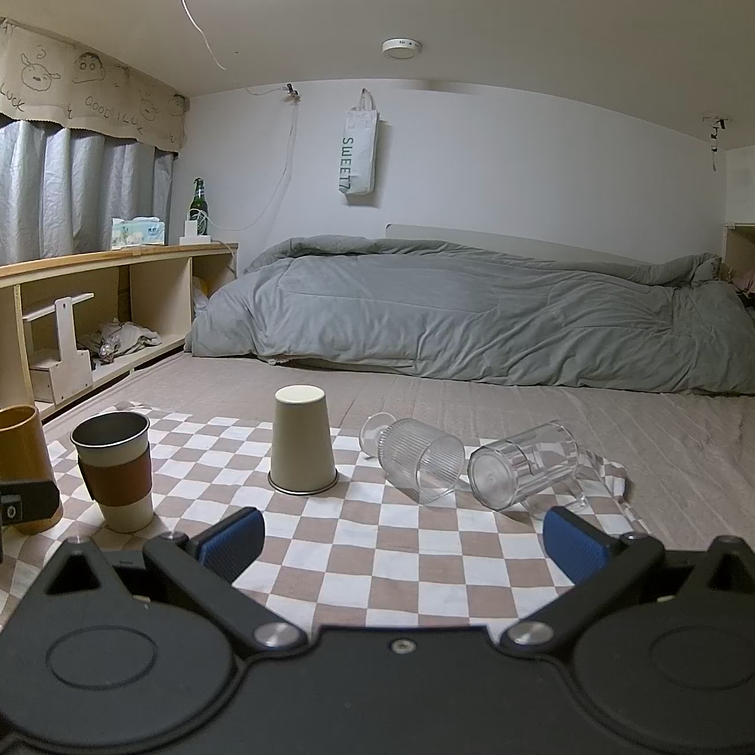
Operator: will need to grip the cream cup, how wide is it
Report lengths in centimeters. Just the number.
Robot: 6.6
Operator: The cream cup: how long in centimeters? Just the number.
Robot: 12.1
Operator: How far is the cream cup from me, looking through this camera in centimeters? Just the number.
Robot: 45.2
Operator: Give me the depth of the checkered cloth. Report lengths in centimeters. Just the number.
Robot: 38.7
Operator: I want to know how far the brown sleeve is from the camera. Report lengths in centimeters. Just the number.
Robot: 32.3
